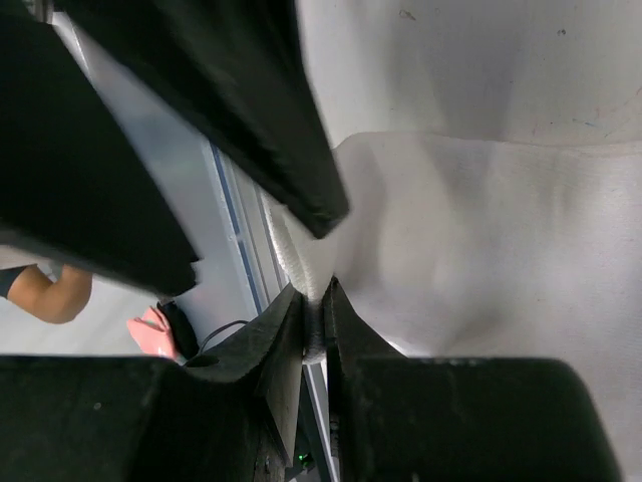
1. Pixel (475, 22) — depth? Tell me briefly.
Relative to the camera, pixel (475, 22) sits at a depth of 10.5 cm.
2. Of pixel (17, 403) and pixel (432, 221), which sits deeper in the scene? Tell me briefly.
In this photo, of pixel (17, 403) and pixel (432, 221), the more distant one is pixel (432, 221).
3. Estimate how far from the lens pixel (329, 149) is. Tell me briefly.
The estimated depth of pixel (329, 149) from the camera is 7.1 cm.
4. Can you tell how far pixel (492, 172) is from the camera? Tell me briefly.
Along the camera's viewing axis, pixel (492, 172) is 11.6 cm out.
